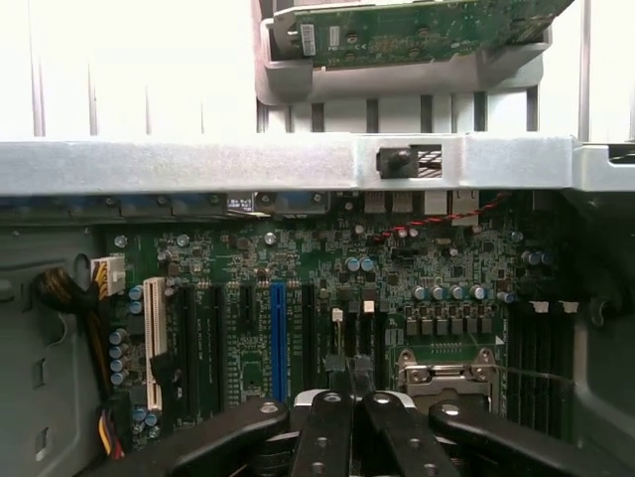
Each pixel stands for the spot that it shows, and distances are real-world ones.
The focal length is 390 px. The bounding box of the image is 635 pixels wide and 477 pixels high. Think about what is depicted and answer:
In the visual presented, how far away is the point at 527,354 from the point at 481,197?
115 millimetres

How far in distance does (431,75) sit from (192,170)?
0.728 feet

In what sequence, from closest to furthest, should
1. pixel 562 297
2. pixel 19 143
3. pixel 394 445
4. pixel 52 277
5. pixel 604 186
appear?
1. pixel 394 445
2. pixel 19 143
3. pixel 604 186
4. pixel 52 277
5. pixel 562 297

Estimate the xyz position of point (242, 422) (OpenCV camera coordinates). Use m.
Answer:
(-0.017, 0.041, 0.090)

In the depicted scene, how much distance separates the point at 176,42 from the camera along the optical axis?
0.275m

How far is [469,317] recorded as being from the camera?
272 millimetres

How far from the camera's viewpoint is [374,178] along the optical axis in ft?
0.385

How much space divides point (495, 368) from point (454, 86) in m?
0.202

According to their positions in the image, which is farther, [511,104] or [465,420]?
[511,104]

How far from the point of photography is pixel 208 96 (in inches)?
10.94

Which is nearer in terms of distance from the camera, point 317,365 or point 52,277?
point 52,277

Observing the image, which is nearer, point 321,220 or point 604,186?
point 604,186

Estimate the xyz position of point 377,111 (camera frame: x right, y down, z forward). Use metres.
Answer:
(0.044, -0.095, 0.281)

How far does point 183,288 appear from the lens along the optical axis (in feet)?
0.839

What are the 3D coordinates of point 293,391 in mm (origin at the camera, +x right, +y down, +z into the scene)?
(-16, 102, 270)

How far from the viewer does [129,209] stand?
0.155 meters

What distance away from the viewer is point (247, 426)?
0.088 m

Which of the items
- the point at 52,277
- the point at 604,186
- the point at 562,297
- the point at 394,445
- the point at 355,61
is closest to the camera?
the point at 394,445

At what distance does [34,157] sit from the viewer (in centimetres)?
11.2

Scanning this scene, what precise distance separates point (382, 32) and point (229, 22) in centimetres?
11.8

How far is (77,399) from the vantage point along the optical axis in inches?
9.48

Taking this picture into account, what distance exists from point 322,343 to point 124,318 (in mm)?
137

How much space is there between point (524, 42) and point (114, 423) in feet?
1.154
